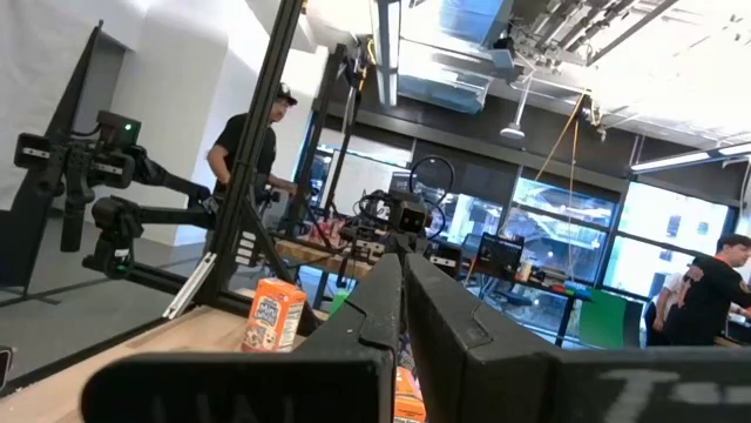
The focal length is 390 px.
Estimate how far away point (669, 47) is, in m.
3.089
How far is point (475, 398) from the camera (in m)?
0.055
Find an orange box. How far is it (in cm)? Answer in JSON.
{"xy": [277, 306], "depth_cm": 60.7}
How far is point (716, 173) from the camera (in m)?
4.345
